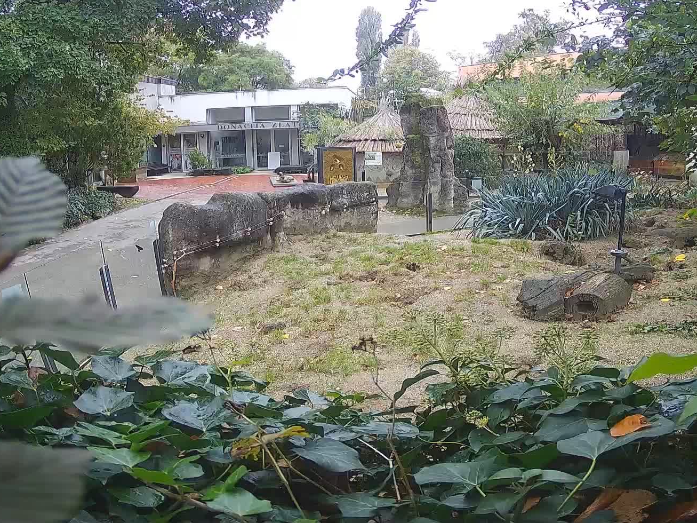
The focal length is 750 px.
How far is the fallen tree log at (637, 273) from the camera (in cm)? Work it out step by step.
Endpoints: (620, 274), (655, 272)
True span ≈ 23.0 cm
Span in pixels = √((655 - 620)² + (274 - 272)²) = 35 px
Depth = focal length × true span / span in pixels = 750 × 23.0 / 35 = 492.9 cm
